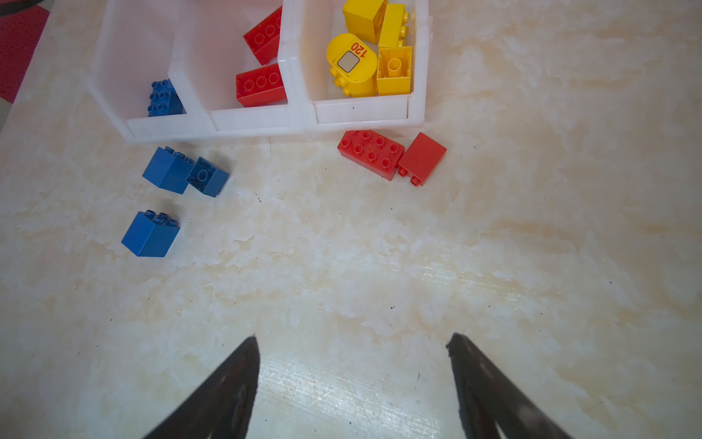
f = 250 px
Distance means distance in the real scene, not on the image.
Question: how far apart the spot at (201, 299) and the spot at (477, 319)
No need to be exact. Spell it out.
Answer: twenty-nine centimetres

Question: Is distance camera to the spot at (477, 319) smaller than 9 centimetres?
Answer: no

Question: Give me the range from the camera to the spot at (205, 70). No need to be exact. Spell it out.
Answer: twenty-seven centimetres

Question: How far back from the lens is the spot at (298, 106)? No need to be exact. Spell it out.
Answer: twenty-four centimetres

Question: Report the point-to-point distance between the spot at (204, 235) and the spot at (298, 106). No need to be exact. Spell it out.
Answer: eighteen centimetres

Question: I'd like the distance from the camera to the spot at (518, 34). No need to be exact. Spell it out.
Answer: twenty-six centimetres

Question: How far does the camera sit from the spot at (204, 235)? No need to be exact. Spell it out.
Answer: thirty centimetres

